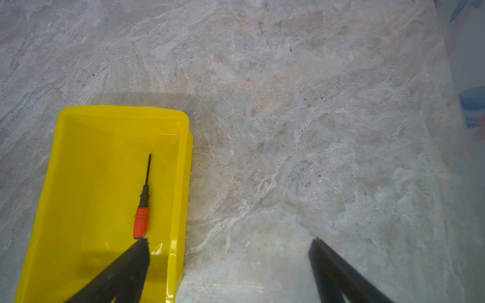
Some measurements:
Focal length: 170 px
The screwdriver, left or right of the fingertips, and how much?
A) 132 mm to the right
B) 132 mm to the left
B
